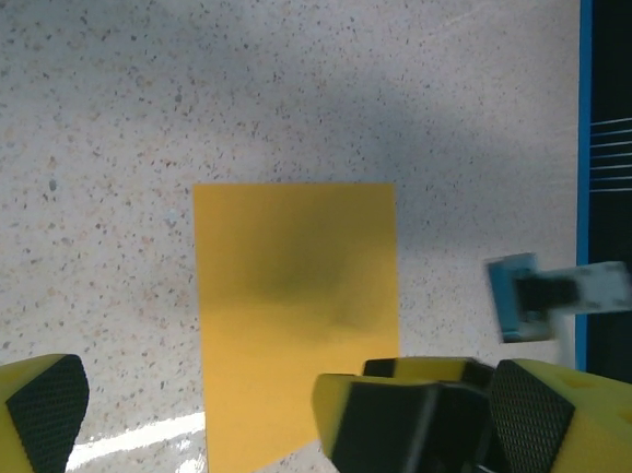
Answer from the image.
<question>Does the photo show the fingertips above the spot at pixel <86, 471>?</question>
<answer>Yes.</answer>
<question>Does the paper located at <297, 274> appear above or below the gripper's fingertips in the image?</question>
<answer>Above.</answer>
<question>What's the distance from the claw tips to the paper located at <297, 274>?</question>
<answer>~212mm.</answer>
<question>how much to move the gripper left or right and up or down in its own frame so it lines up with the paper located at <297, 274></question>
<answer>7mm to the right, then 100mm down.</answer>
